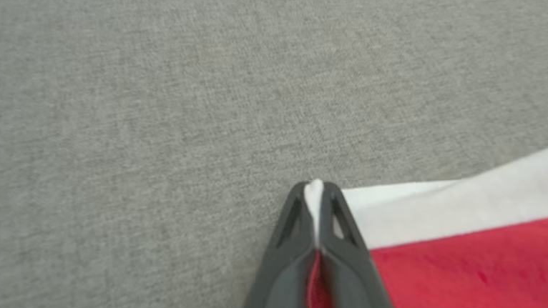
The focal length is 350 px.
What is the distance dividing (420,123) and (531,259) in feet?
0.18

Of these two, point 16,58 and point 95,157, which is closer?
point 95,157

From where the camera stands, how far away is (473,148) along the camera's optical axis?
0.12 metres

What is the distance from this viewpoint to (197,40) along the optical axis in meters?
0.14

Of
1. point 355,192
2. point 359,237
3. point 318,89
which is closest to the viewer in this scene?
point 359,237

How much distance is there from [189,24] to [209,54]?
2.1cm

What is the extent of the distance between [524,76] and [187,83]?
0.14m

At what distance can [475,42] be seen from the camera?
0.15 m

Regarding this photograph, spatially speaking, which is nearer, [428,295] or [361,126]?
[428,295]

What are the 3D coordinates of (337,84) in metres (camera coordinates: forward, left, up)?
(0.132, -0.024, 0.026)

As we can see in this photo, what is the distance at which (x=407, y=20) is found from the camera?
156 mm

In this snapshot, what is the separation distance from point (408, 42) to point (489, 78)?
37 millimetres

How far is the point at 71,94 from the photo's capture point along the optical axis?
0.13m

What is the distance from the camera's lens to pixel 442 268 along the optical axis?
92 mm

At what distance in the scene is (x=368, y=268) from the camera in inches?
2.79

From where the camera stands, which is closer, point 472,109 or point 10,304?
point 10,304

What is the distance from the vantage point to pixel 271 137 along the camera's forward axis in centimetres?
11.8

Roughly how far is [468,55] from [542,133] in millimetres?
45

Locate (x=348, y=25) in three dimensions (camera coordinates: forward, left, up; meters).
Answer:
(0.152, -0.033, 0.056)

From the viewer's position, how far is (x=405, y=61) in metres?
0.14

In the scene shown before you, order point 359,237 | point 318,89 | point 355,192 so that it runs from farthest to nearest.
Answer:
1. point 318,89
2. point 355,192
3. point 359,237

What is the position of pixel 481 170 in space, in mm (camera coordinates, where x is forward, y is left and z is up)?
(111, -71, -6)

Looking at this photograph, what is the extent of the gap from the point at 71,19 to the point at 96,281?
0.360 feet
